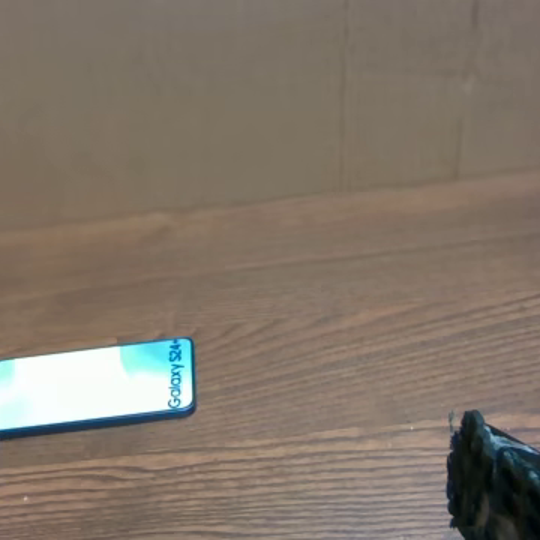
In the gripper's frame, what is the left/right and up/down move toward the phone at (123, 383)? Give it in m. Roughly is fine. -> Move the gripper 0.07 m to the left and 0.15 m down.
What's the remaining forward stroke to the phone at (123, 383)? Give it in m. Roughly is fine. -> The phone at (123, 383) is 0.20 m ahead.
